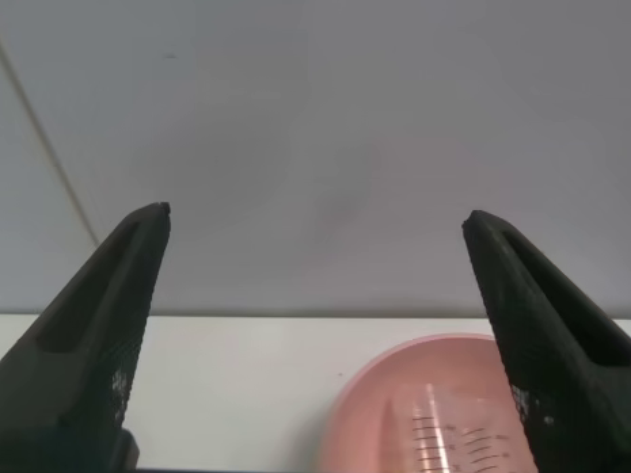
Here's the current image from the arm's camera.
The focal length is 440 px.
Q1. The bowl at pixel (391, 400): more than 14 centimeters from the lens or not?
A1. Yes.

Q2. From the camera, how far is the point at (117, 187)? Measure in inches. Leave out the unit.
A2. 9.5

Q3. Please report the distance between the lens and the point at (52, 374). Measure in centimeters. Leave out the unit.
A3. 6.8

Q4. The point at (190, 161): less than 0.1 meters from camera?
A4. No.

